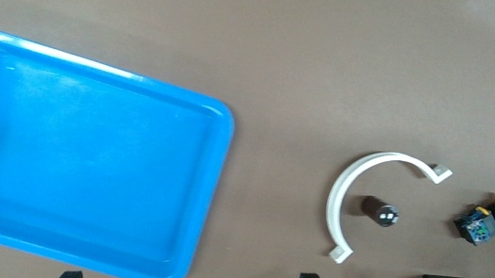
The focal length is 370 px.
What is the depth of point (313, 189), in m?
0.510
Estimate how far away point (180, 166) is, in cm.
49.5
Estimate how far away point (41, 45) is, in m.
0.437
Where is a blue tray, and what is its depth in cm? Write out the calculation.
Position in the image: (84, 162)
Edge pixels: (50, 257), (107, 66)
Span in pixels = √((107 − 50)² + (257 − 66)²) = 199 px
Real span ≈ 26.1 cm
Distance from the camera = focal length × real span ÷ span in pixels = 370 × 26.1 ÷ 199 = 48.5 cm
